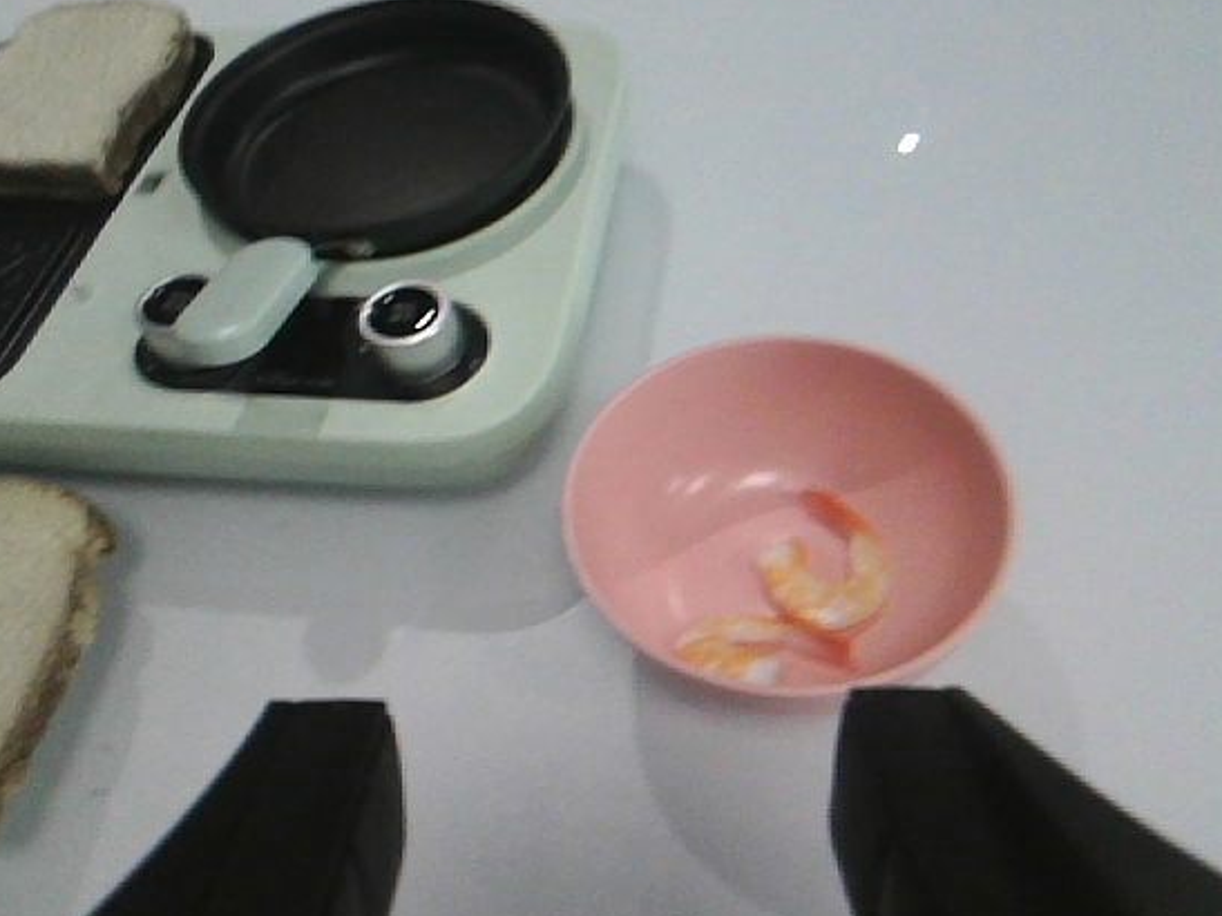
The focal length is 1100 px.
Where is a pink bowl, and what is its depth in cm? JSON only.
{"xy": [689, 476], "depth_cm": 37.8}
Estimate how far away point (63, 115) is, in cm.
47.9
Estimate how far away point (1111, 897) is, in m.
0.077
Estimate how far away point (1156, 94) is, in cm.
50.6
